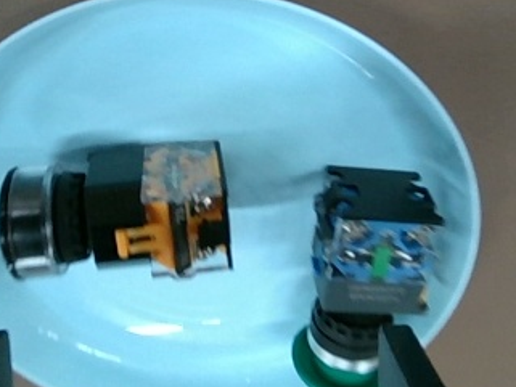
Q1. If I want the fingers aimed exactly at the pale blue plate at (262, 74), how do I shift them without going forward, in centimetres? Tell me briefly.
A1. Just 2 centimeters right and 7 centimeters up.

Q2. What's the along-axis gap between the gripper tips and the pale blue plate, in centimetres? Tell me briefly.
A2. The pale blue plate: 3 centimeters.

